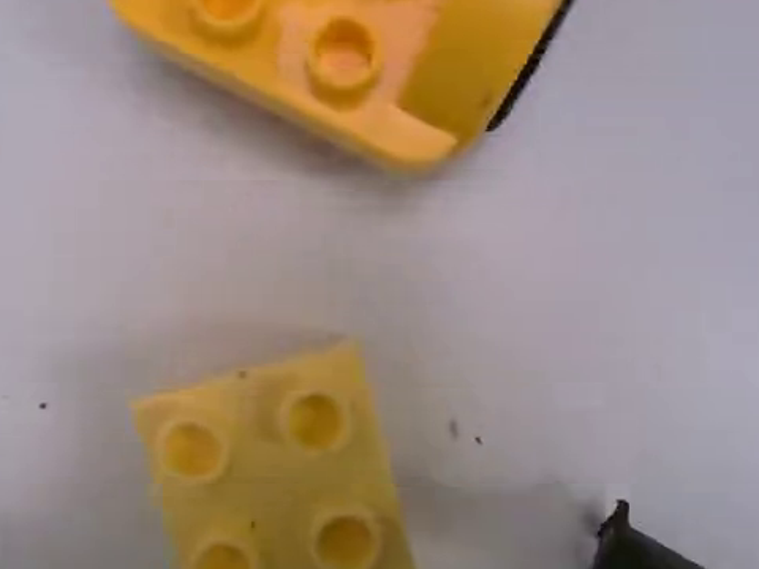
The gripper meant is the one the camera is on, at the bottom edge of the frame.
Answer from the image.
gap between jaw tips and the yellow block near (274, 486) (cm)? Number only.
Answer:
1.8
